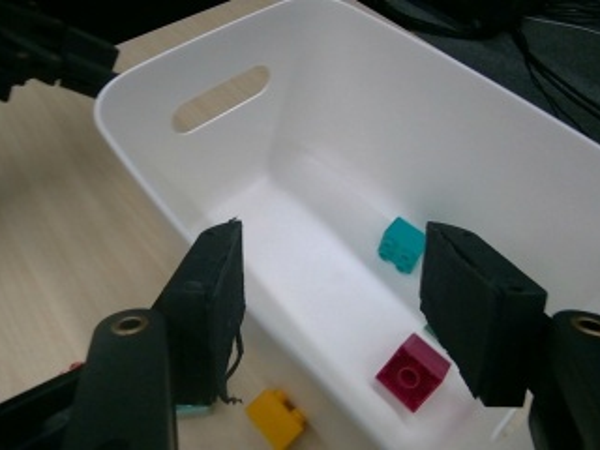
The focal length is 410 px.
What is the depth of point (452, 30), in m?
1.624
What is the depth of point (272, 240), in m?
0.335
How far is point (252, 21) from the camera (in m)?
0.261
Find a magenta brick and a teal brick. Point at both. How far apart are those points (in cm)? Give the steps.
Magenta brick: pixel (411, 372), depth ≈ 26.0 cm
Teal brick: pixel (402, 246), depth ≈ 29.8 cm
Gap across the image ≈ 7.9 cm
Depth gap = 29.8 - 26.0 = 3.8 cm
Distance = √(gap across the image² + depth gap²) = √(7.9² + 3.8²) = 8.8 cm
